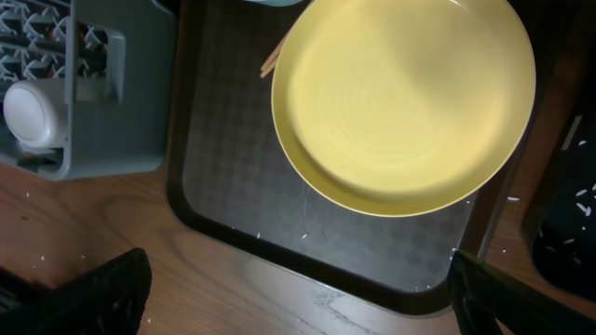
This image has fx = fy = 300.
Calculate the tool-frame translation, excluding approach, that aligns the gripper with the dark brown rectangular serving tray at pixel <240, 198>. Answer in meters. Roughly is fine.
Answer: 0.06 meters to the left / 0.09 meters down
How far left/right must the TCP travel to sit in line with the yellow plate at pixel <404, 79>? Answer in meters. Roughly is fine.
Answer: 0.08 meters to the right
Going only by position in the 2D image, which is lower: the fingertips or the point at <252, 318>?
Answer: the point at <252, 318>
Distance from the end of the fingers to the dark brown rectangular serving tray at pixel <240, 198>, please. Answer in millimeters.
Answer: 217 millimeters
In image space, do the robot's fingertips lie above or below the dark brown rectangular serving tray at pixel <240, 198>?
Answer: below
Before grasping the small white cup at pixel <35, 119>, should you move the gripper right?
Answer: no
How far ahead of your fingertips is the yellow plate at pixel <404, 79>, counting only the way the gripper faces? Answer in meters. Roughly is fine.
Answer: 0.17 meters
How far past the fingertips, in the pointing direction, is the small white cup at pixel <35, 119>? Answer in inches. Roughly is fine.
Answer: 7 inches
